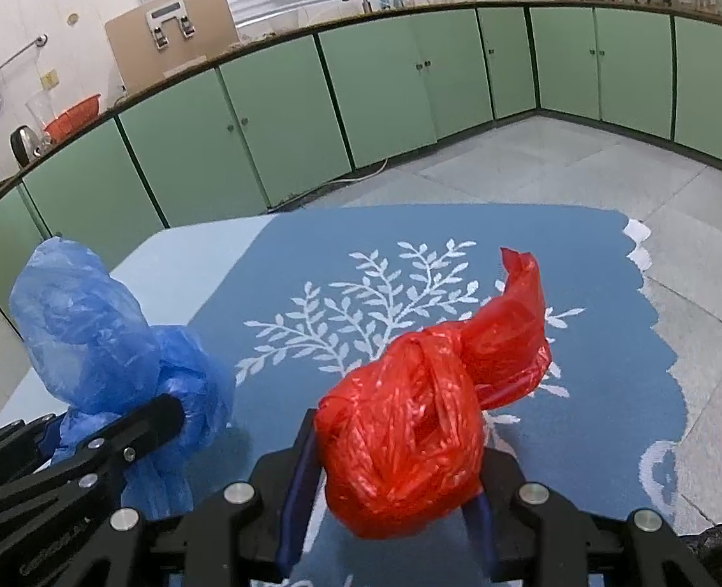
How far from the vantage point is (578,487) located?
11.7 cm

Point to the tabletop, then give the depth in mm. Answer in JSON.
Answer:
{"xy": [597, 367], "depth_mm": 155}

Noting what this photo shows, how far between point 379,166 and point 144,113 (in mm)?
1094

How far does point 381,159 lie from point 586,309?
1708 millimetres

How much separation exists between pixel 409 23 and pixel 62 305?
73.41 inches

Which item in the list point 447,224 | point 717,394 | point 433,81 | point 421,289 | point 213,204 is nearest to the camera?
point 421,289

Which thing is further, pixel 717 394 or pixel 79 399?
pixel 717 394

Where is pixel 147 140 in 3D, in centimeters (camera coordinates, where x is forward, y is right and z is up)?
(124.1, -81.0, 59.1)

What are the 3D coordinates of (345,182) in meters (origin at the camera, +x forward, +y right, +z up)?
(1.791, -0.077, 0.521)

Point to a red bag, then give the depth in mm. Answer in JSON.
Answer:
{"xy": [405, 450], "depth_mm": 87}

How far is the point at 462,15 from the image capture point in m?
1.55

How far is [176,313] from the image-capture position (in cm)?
30.7

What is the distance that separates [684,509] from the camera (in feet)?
1.33

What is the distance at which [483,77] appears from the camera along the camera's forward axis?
1.79 meters

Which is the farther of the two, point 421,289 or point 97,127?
point 97,127

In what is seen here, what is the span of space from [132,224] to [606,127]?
7.656ft

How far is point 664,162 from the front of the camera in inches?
51.79

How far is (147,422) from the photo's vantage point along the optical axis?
0.13m

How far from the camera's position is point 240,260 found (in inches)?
13.49
